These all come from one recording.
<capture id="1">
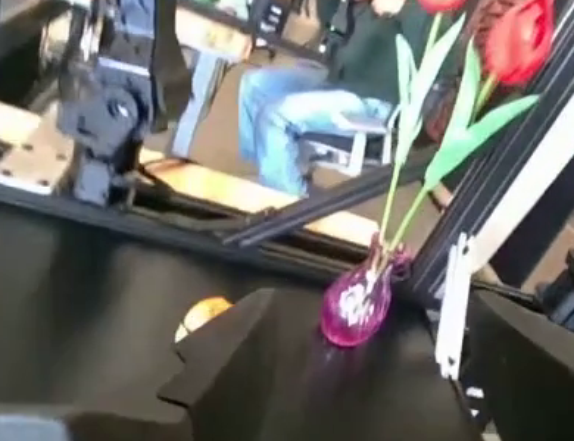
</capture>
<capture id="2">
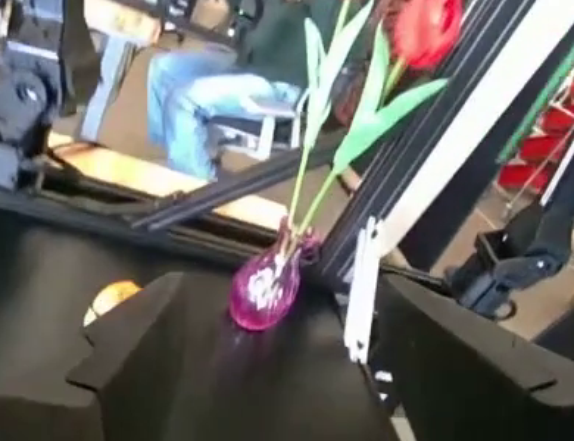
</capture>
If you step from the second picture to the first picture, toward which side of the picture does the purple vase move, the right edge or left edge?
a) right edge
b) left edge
a

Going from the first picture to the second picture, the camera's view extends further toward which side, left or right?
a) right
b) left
a

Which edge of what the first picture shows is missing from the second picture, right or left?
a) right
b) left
b

